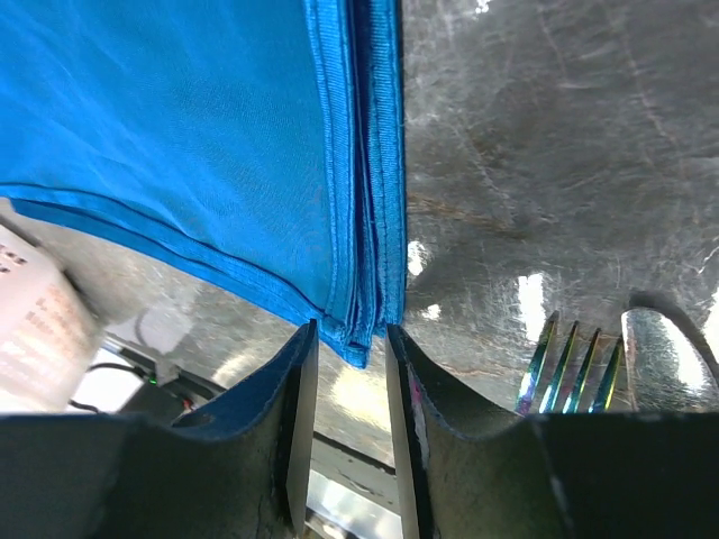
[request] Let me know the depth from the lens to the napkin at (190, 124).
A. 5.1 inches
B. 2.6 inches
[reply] A
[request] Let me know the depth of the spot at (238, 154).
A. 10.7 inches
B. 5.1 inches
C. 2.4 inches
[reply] B
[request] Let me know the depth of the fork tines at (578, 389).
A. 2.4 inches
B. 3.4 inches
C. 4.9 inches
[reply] C
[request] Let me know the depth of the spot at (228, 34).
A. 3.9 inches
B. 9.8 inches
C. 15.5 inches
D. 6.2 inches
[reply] A
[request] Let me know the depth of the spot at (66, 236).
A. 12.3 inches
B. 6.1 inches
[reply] A
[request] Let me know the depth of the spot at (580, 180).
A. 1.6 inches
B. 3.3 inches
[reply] B
